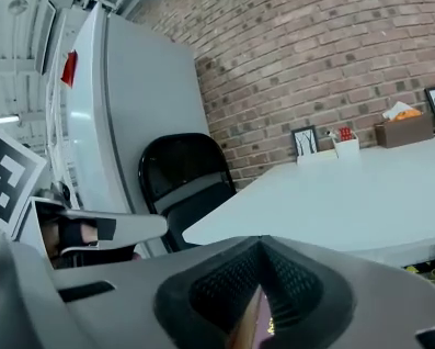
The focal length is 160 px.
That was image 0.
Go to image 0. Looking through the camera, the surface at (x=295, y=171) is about 21.0 inches away.
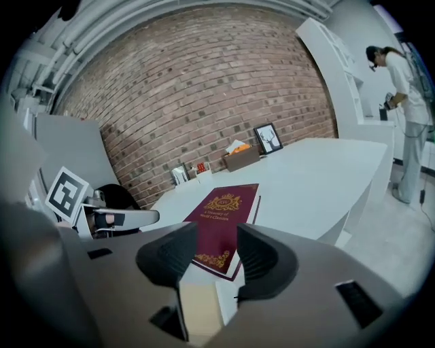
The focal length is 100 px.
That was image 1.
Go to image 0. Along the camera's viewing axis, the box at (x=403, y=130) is 12.4 inches out.
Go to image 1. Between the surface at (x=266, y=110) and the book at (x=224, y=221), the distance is 29.8 inches.
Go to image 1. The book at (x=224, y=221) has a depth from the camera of 7.2 inches.
